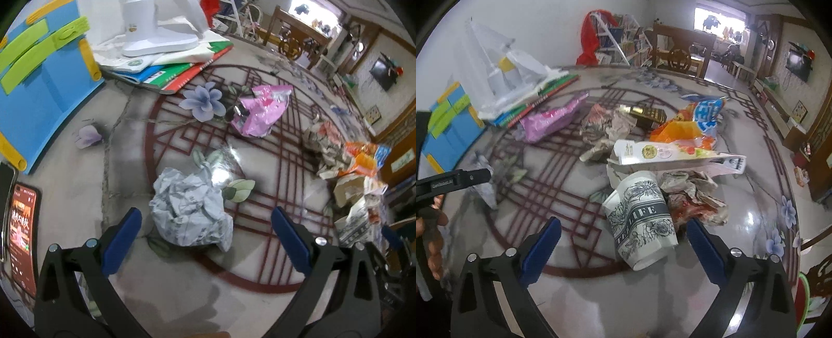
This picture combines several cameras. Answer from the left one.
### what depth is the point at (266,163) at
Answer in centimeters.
Around 20.0 cm.

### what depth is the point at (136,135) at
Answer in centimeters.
Around 18.2 cm.

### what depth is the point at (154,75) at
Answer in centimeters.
Around 21.6 cm.

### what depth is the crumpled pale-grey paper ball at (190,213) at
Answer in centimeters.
Around 10.8 cm.

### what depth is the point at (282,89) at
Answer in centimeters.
Around 23.9 cm.

